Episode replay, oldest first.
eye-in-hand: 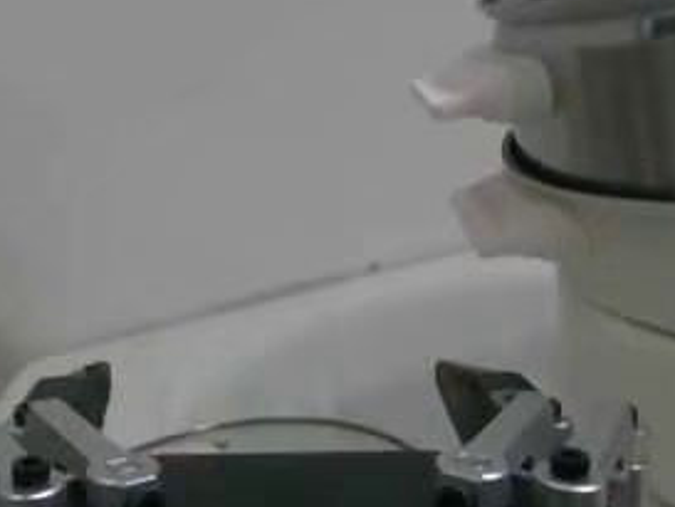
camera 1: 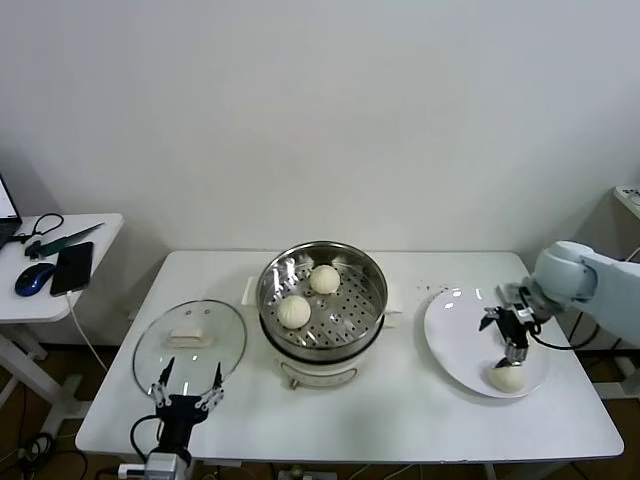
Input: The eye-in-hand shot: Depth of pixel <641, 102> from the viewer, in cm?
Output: 28.5 centimeters
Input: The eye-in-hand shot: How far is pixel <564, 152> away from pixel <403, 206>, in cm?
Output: 37.4 centimeters
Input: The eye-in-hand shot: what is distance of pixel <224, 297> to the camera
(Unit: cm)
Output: 71.8 centimeters
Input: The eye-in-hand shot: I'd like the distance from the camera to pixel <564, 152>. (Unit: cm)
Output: 33.1 centimeters
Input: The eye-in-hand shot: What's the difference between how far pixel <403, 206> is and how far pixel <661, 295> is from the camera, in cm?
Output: 38.7 centimeters
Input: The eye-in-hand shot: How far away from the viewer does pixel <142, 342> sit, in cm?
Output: 68.5 centimeters
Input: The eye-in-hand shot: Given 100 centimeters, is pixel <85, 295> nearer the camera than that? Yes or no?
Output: yes
